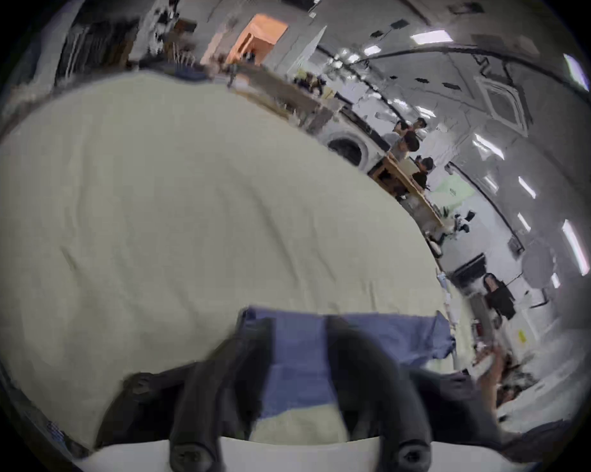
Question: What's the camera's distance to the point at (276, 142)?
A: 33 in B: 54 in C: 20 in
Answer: C

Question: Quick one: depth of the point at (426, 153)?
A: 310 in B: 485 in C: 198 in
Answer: C

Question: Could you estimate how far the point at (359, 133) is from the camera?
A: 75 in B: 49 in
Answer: B

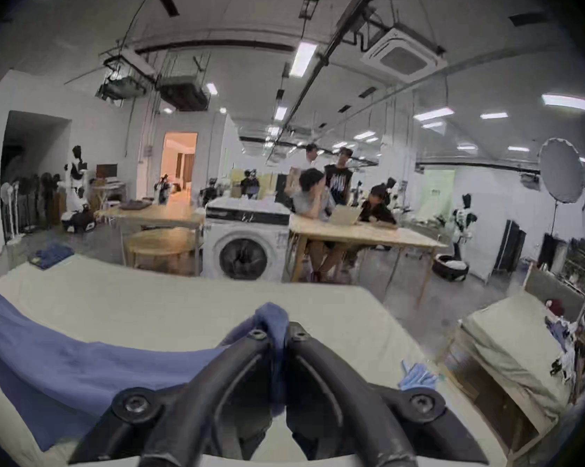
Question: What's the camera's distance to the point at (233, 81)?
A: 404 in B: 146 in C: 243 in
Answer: C

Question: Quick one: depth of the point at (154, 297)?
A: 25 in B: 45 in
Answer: A

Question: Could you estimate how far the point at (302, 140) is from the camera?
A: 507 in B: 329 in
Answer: B

